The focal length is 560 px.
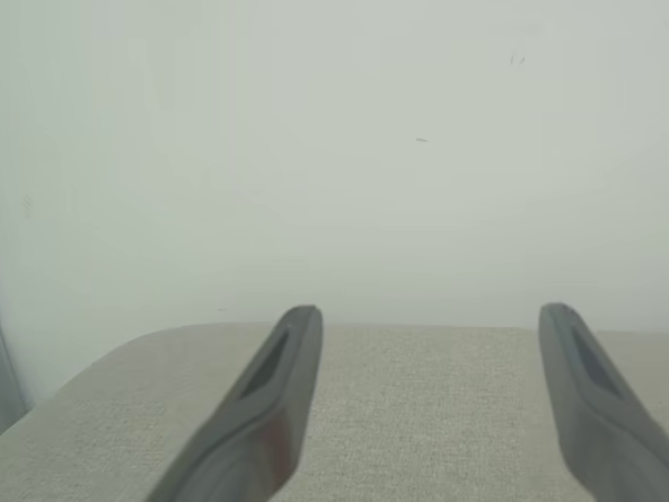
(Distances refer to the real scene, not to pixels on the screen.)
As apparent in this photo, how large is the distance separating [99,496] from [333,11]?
1.675ft

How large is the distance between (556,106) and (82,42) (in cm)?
54.6

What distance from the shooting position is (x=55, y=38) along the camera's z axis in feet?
2.350

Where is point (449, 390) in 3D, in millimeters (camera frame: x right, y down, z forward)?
(86, 106, 406)

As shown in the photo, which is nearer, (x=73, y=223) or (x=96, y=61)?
(x=96, y=61)

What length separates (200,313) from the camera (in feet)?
2.591

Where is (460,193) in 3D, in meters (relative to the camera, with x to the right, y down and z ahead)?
(0.150, -0.069, 0.649)

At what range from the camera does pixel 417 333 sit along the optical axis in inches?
20.36

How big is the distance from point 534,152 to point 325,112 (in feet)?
0.803

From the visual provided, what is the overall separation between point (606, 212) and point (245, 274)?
1.510 ft

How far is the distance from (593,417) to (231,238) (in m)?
0.694

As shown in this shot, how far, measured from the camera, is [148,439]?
399mm

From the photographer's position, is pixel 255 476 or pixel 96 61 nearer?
pixel 255 476

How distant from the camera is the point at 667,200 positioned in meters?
0.587

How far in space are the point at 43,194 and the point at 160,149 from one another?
7.01 inches

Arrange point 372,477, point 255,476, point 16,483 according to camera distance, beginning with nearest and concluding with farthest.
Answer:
point 255,476
point 372,477
point 16,483

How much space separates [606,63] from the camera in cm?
56.6

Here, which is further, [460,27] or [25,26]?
[25,26]

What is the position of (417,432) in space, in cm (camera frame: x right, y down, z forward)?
(5.5, 12.2, 36.3)

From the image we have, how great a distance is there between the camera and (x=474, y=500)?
0.979 feet

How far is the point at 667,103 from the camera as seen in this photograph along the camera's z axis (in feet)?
1.835

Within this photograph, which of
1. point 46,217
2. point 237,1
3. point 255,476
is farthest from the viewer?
point 46,217

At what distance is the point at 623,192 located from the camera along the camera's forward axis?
0.598 metres
